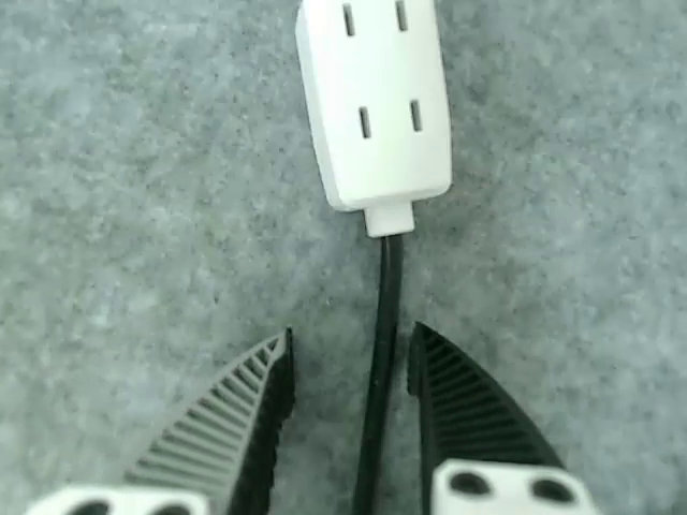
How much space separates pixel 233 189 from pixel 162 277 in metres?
0.026

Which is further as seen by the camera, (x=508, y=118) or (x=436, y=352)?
(x=508, y=118)

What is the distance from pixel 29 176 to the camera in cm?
10.4

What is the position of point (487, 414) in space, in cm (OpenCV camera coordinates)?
(2.7, 2.9, 8.9)

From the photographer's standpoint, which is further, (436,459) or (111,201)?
(111,201)

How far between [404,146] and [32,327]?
87 millimetres

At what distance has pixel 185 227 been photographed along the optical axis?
4.34 inches

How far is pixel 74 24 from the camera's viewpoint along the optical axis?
0.106m

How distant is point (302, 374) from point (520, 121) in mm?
87

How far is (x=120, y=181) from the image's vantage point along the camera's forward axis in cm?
10.8

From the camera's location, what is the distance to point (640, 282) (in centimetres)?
13.7

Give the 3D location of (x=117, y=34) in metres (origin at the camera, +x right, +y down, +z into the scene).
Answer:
(-0.050, -0.050, 0.108)

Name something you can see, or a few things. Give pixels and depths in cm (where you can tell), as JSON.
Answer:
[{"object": "white outlet", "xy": [373, 103], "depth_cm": 9.9}, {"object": "black cord", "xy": [379, 354]}]

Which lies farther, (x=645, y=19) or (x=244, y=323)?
(x=645, y=19)

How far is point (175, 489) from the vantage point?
7.5cm

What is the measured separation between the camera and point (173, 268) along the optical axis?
0.359ft

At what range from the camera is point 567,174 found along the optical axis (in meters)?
0.133

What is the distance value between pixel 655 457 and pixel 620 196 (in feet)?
0.243
